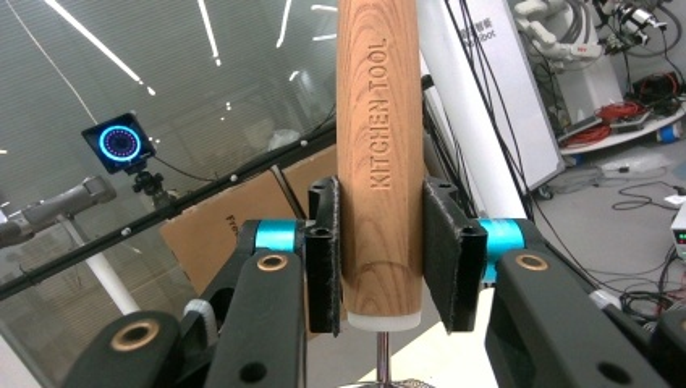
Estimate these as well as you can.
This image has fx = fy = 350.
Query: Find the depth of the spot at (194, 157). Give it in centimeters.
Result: 254.0 cm.
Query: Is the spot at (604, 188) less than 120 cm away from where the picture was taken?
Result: No.
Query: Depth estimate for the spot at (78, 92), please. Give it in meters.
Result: 2.283 m.
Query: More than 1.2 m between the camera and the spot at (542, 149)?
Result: Yes.
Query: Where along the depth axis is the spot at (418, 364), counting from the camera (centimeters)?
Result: 53.2 cm.
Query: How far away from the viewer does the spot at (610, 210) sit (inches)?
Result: 71.0 in.
